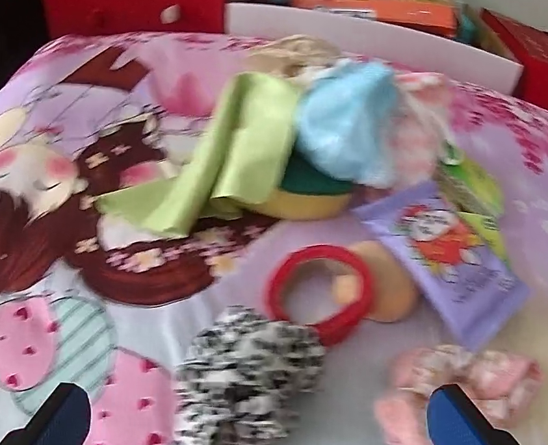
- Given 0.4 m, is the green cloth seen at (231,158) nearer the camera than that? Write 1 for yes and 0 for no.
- 1
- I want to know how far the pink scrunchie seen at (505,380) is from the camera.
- about 16.4 cm
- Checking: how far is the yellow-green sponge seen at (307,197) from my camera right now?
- about 23.9 cm
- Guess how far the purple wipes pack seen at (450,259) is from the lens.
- about 20.7 cm
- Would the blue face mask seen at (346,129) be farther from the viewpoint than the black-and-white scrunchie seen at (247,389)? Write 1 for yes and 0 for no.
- 1
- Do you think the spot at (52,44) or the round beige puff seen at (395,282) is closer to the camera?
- the round beige puff seen at (395,282)
